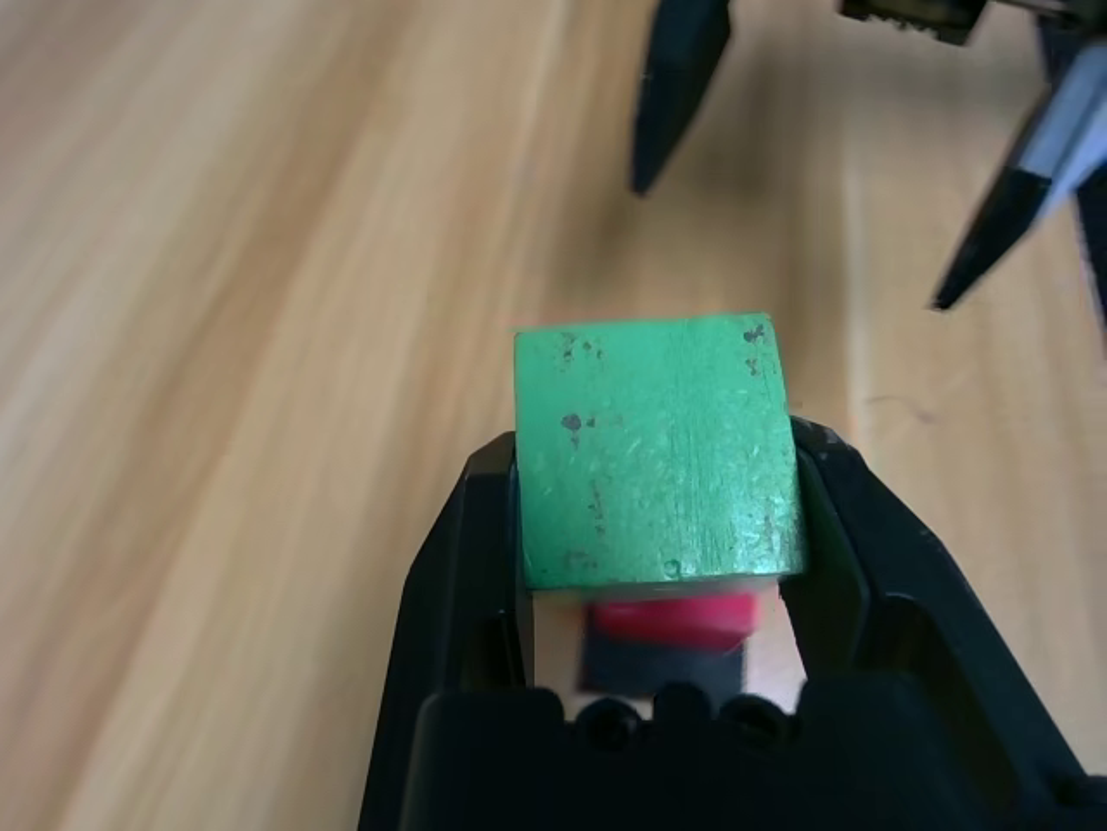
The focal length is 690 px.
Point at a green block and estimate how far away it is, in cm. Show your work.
Position in the image: (659, 480)
Edge pixels: (517, 466), (792, 448)
Span in pixels = sqrt((792 - 517)^2 + (466 - 448)^2) = 276 px
Physical span: about 4.1 cm
Depth = focal length * physical span / span in pixels = 690 * 4.1 / 276 = 10.2 cm
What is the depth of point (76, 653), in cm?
21.0
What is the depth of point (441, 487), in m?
0.234
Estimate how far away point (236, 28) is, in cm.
35.2
